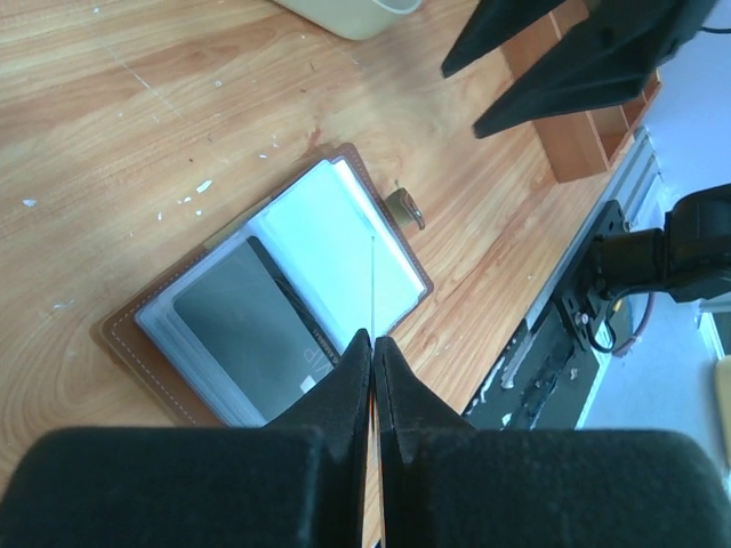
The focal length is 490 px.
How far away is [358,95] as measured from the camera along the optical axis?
31.1cm

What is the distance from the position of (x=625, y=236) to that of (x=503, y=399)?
226 mm

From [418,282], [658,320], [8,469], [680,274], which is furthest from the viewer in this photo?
[658,320]

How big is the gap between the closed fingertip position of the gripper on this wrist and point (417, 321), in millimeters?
174

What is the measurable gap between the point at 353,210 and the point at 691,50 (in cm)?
61.2

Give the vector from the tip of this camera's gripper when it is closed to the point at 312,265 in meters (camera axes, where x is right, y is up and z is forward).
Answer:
(-0.030, 0.024, 0.103)

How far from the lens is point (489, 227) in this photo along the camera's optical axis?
1.282 feet

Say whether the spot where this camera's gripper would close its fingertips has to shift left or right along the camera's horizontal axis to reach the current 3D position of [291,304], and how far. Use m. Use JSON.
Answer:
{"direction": "left", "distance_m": 0.039}

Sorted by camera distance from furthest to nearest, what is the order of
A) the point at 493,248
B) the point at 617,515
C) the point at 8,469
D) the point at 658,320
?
the point at 658,320, the point at 493,248, the point at 8,469, the point at 617,515

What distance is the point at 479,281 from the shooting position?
37.2cm

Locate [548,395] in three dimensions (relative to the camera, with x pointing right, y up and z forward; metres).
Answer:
(0.155, -0.103, 0.409)

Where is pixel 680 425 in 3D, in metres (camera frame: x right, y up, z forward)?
(0.415, -0.200, 0.631)

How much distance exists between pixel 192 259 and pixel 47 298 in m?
0.059

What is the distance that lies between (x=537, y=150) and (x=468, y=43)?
243 mm

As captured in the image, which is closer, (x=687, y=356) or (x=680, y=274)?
(x=680, y=274)

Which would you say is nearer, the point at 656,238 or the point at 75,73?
the point at 75,73

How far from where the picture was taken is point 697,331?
0.733m

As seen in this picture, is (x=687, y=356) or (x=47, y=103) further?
(x=687, y=356)

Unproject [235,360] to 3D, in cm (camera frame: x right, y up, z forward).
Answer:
(-5.6, -3.8, 21.6)

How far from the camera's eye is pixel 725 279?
390 mm

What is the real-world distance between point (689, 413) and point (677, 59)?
47.8cm

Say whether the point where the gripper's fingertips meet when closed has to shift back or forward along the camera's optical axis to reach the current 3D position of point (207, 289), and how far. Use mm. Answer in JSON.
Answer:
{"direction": "forward", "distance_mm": 62}

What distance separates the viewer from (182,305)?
203 mm

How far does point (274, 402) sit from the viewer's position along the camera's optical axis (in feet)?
0.745

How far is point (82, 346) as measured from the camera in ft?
0.629

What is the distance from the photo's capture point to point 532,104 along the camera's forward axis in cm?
23.7

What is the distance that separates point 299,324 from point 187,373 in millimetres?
60
